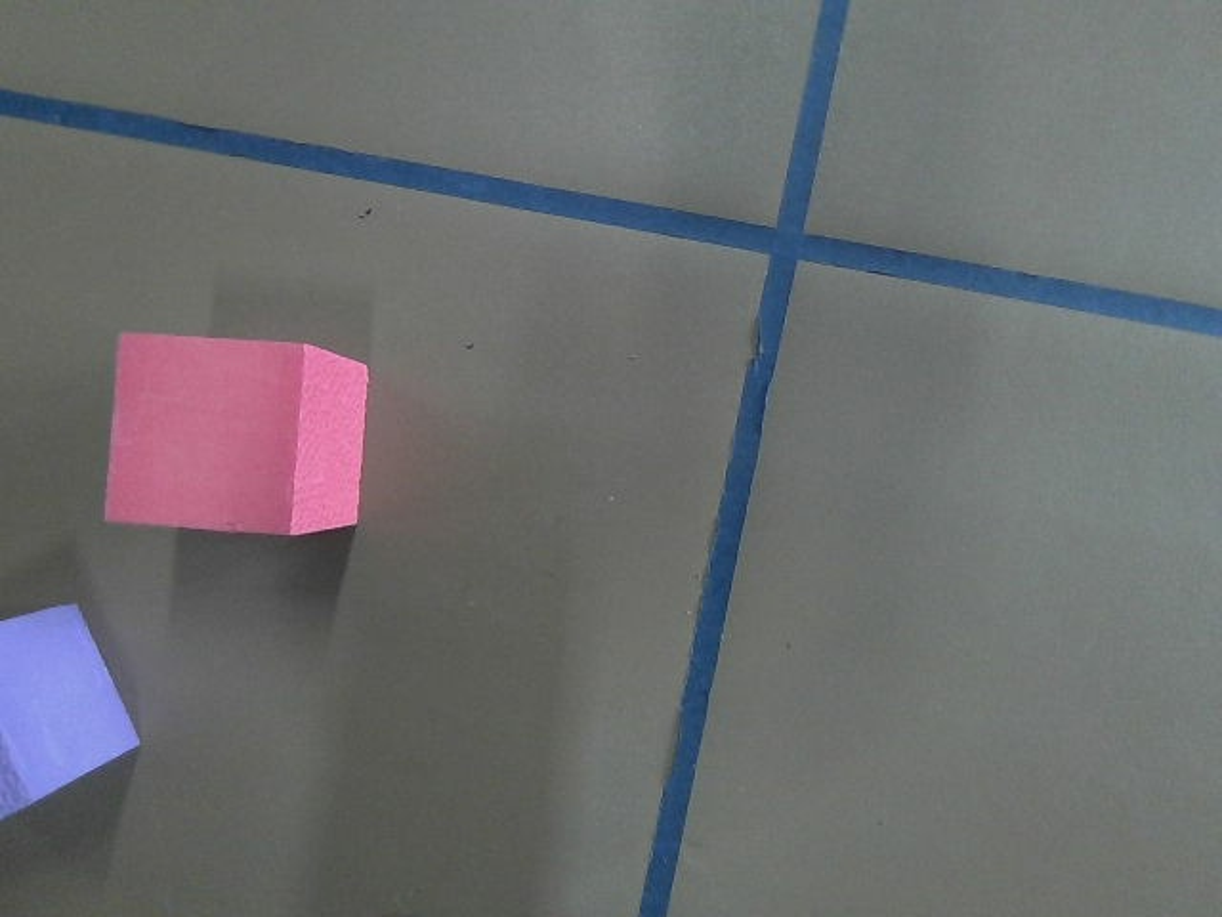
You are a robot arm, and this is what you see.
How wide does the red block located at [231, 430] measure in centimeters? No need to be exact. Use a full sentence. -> The estimated width of the red block located at [231, 430] is 8 cm.
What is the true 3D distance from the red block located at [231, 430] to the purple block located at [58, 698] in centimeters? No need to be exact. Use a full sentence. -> A straight line from the red block located at [231, 430] to the purple block located at [58, 698] would be 13 cm long.
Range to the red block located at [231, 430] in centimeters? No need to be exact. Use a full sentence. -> The distance from the camera to the red block located at [231, 430] is 28 cm.
